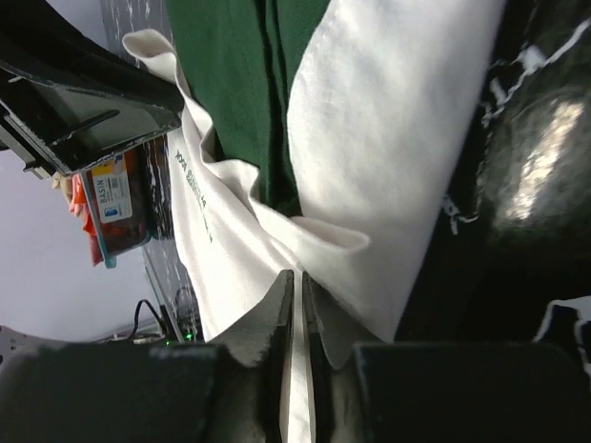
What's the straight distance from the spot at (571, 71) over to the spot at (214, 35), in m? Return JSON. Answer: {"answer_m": 0.149}
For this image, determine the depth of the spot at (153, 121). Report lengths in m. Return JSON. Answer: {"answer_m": 0.237}
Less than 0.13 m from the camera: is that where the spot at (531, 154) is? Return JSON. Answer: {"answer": true}
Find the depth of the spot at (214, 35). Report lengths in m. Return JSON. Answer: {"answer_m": 0.173}
